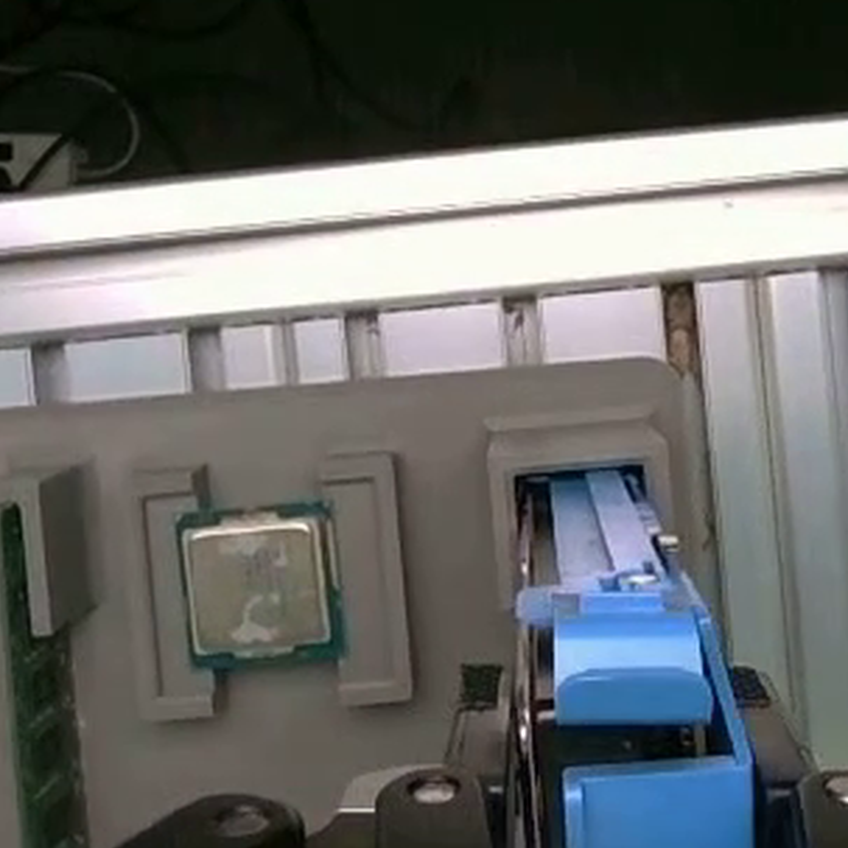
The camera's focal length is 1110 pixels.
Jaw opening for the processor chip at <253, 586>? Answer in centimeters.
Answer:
It measures about 3.5 centimeters.
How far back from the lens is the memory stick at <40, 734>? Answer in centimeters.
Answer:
It's roughly 25.2 centimeters from the lens.
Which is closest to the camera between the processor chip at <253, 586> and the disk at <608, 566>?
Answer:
The disk is closer.
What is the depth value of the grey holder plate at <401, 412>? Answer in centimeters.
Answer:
It's 27.1 centimeters away.
